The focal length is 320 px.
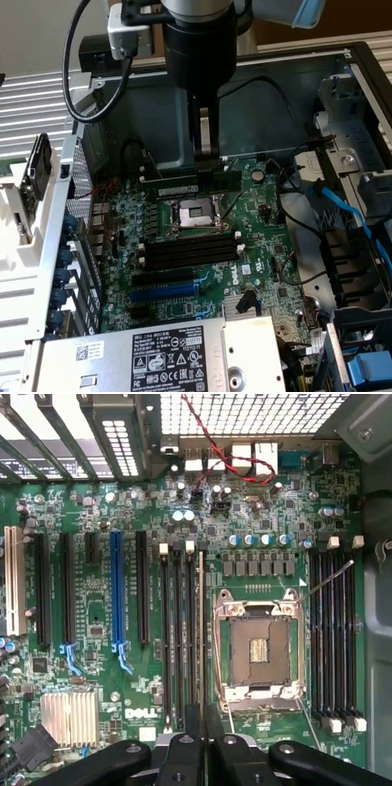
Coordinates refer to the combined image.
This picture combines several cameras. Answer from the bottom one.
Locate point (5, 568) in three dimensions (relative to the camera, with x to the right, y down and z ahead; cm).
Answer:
(-15.6, -1.8, 25.3)

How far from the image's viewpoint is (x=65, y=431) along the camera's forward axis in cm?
18.1

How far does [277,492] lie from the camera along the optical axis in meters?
0.277

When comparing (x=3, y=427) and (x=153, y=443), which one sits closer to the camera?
(x=3, y=427)

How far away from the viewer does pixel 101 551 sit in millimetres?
264

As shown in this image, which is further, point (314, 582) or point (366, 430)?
point (314, 582)

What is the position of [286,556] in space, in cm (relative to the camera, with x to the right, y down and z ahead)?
(7.6, -2.8, 27.6)

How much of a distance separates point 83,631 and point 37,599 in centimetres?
4.6

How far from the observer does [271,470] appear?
242 mm

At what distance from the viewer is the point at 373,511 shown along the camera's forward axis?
0.881 ft

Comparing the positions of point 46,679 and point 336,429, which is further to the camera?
point 46,679

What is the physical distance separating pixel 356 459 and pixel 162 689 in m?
0.256

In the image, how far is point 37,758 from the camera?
0.205 metres

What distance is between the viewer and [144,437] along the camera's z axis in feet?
0.688

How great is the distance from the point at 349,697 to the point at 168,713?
0.501 ft

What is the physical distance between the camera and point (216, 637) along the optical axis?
269 mm

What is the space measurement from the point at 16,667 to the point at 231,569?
19.7cm
